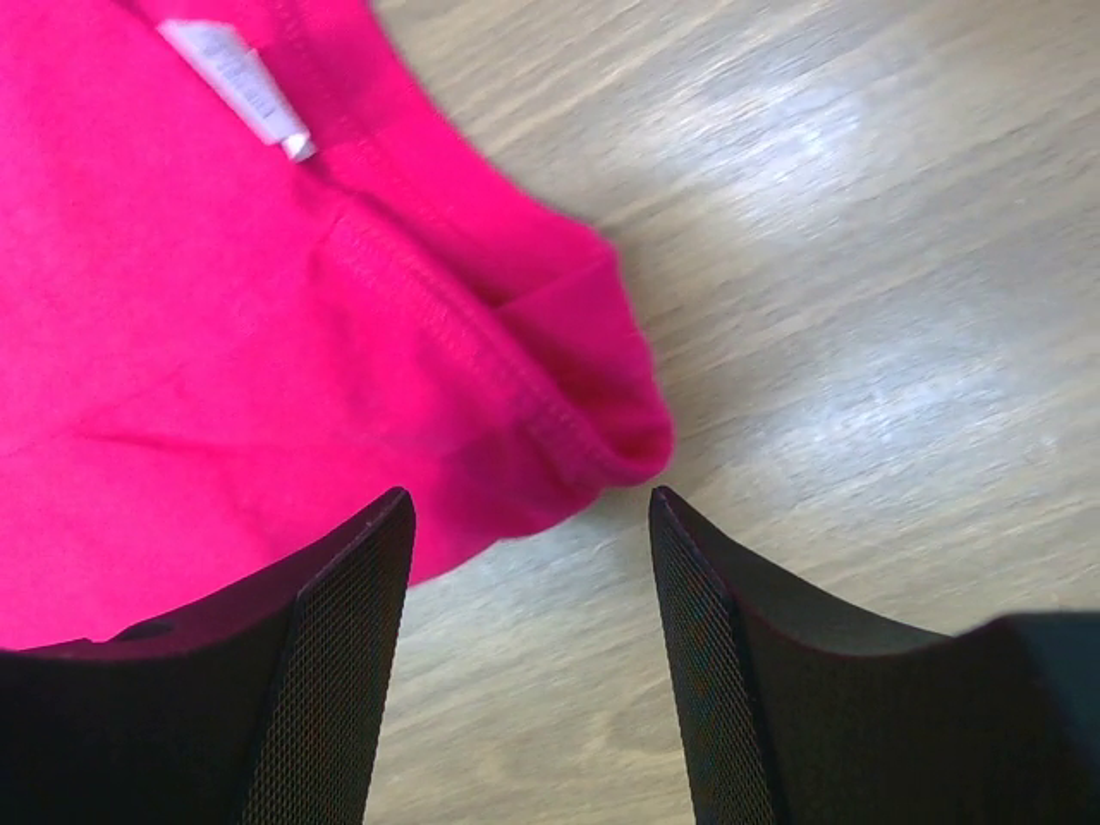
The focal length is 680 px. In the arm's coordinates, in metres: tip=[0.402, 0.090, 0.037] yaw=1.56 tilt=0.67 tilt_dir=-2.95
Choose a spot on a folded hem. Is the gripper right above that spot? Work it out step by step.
Folded hem: at (547, 408)
Spot straight below the gripper: (538, 485)
Gap right in the image ≈ 0.004 m
Gap up in the image ≈ 0.021 m
Image right, in the arm's axes = (cos(yaw), sin(yaw)) = (cos(1.56), sin(1.56)) = (0.011, 1.000)
Image up, in the arm's axes = (-sin(yaw), cos(yaw)) = (-1.000, 0.011)
Move = gap right × image right + gap up × image up = 0.004 × (0.011, 1.000) + 0.021 × (-1.000, 0.011) = (-0.021, 0.004) m
Target = tip + move = (0.402, 0.090) + (-0.021, 0.004) = (0.381, 0.094) m
Length of the move = √((-0.021)² + 0.004²) = 0.021 m
Lined up (within 0.02 m)? 0.021 ≥ 0.02, so no
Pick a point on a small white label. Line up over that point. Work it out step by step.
Small white label: at (239, 86)
Spot straight below the gripper: (538, 485)
Gap right in the image ≈ -0.061 m
Gap up in the image ≈ 0.090 m
Image right, in the arm's axes = (cos(yaw), sin(yaw)) = (cos(1.56), sin(1.56)) = (0.011, 1.000)
Image up, in the arm's axes = (-sin(yaw), cos(yaw)) = (-1.000, 0.011)
Move = gap right × image right + gap up × image up = -0.061 × (0.011, 1.000) + 0.090 × (-1.000, 0.011) = (-0.091, -0.060) m
Target = tip + move = (0.402, 0.090) + (-0.091, -0.060) = (0.311, 0.030) m
Length of the move = √((-0.091)² + (-0.060)²) = 0.109 m
Already lined up (within 0.02 m)? 0.109 ≥ 0.02, so no
